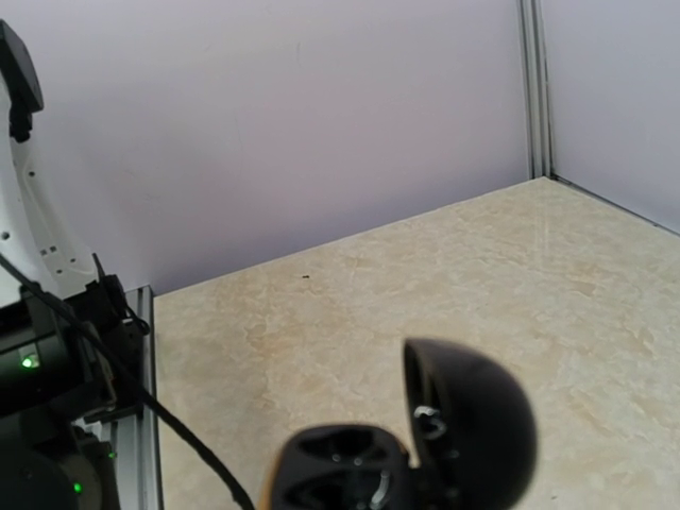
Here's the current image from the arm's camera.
### Which one is closer up, the surface at (609, 250) or the surface at (583, 134)?
A) the surface at (583, 134)
B) the surface at (609, 250)
B

### How far into the scene is the surface at (330, 27), counting from the camera?
A) 488.5 centimetres
B) 265.1 centimetres
C) 78.1 centimetres
D) 143.9 centimetres
C

### Which sits in front relative to the camera, the surface at (391, 402) or the surface at (663, 172)?
A) the surface at (663, 172)
B) the surface at (391, 402)
B

### Say which is more distant from the camera: the surface at (642, 82) or the surface at (21, 236).
A) the surface at (642, 82)
B) the surface at (21, 236)
A

### Distance of the surface at (583, 134) relative to the surface at (609, 250)?
A) 2.9 centimetres
B) 12.9 centimetres
C) 27.5 centimetres
D) 6.1 centimetres
C

### Say how far the surface at (663, 172) is from the surface at (21, 236).
A) 79.0 centimetres
B) 50.4 centimetres
A

